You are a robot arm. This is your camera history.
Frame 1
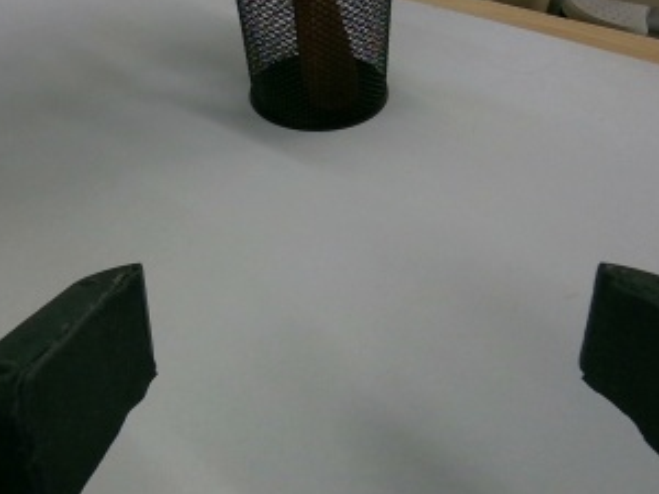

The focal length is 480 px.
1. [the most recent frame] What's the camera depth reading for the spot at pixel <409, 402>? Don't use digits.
one hundred fifty-five millimetres
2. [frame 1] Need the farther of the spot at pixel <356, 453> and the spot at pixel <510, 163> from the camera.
the spot at pixel <510, 163>
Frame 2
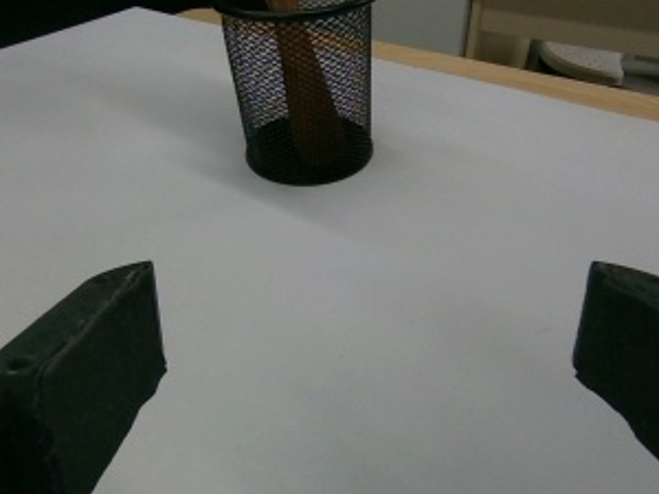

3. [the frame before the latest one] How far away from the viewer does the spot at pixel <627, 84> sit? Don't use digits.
two hundred ninety-six millimetres
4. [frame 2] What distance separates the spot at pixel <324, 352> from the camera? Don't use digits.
one hundred ninety-six millimetres
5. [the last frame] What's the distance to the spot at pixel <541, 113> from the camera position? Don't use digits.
three hundred forty-eight millimetres
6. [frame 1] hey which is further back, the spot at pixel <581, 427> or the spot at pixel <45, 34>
the spot at pixel <45, 34>
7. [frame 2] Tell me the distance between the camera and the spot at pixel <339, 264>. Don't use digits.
two hundred thirty-six millimetres
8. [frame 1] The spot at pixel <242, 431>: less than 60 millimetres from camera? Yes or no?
no
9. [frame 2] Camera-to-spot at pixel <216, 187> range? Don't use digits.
two hundred ninety-one millimetres
